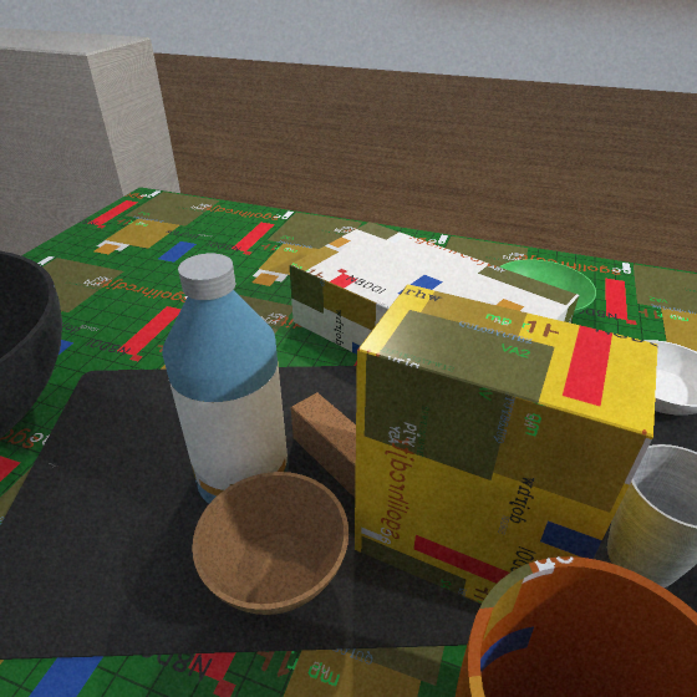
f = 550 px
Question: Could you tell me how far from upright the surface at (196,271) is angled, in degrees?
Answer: 90

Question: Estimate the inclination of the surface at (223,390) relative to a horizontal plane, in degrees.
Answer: 90

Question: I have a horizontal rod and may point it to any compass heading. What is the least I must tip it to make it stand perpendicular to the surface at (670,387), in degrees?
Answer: 90

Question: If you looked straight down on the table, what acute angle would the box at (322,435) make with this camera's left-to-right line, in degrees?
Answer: 50

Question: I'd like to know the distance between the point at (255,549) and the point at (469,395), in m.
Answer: 0.20

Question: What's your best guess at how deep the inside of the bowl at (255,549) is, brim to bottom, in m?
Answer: 0.04

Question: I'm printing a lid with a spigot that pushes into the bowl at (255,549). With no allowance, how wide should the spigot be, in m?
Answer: 0.09

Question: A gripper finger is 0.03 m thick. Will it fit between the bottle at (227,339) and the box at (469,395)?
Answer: yes

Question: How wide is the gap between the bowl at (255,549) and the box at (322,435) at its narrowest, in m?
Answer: 0.03

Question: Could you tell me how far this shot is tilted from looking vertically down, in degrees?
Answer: 52

